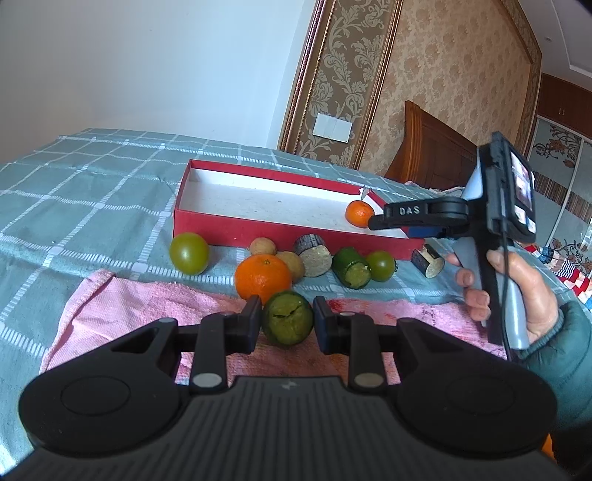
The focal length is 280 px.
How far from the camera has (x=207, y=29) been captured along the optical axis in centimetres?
72.0

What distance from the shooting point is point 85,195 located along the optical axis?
285 millimetres

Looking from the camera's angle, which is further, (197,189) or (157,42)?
(157,42)

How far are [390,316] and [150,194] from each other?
31.8 cm

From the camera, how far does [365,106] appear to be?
105.2cm

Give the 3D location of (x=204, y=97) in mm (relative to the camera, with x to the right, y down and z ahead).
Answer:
(-295, -477, 851)

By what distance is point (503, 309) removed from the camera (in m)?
0.172

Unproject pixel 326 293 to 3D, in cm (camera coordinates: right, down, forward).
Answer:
(3.5, 5.5, 24.7)

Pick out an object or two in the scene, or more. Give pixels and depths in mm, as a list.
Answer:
- pink towel [148,307]: 160 mm

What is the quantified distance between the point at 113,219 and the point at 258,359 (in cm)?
22.3

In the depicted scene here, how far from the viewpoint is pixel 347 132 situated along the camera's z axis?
1.073 meters

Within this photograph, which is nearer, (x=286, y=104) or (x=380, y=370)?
(x=380, y=370)

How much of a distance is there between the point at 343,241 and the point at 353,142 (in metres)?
0.933

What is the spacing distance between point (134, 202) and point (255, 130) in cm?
78.3

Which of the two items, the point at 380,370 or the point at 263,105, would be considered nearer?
the point at 380,370

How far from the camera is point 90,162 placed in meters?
0.375

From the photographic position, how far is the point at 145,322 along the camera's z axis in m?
0.149

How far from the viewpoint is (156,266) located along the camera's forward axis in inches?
8.56
